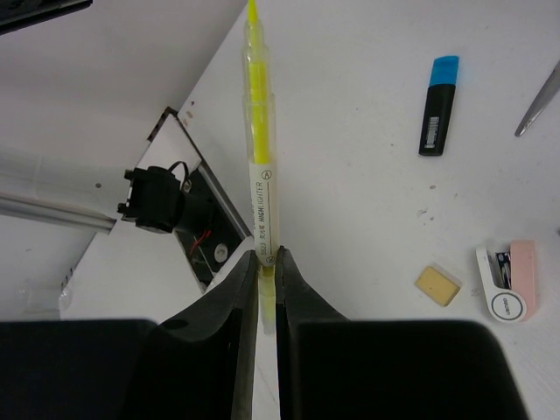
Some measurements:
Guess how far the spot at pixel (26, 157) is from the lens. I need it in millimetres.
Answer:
411 mm
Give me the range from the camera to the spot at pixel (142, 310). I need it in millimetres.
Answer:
646 mm
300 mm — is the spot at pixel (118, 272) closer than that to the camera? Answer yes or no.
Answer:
no
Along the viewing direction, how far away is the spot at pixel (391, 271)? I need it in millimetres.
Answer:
356 mm
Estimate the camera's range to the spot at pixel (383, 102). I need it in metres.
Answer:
0.409 m
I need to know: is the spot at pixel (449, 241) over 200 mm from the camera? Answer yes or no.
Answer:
yes
